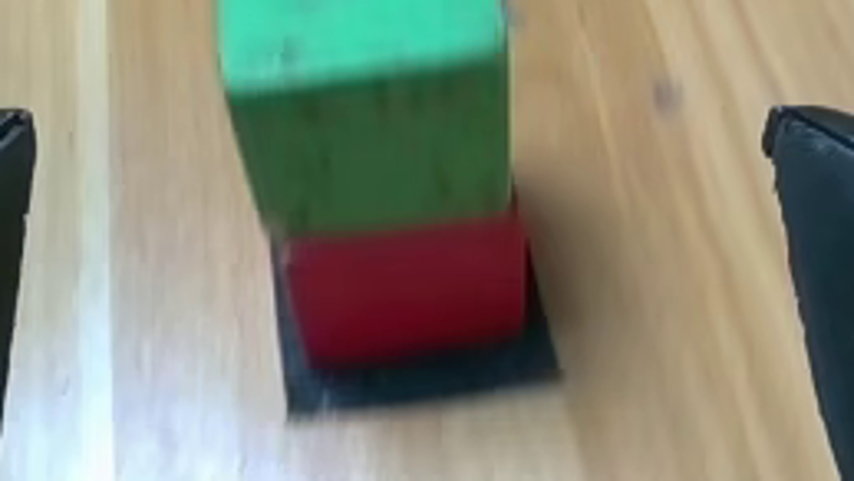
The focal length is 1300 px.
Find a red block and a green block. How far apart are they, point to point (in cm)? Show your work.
Red block: pixel (420, 288), depth ≈ 21.6 cm
Green block: pixel (361, 8), depth ≈ 18.0 cm
Offset in the image plane ≈ 4.6 cm
Depth offset = 21.6 - 18.0 = 3.6 cm
Total distance = √(offset in the image plane² + depth offset²) = √(4.6² + 3.6²) = 5.8 cm
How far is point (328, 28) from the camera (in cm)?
17.8
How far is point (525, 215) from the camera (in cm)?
24.8
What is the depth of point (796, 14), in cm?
27.0
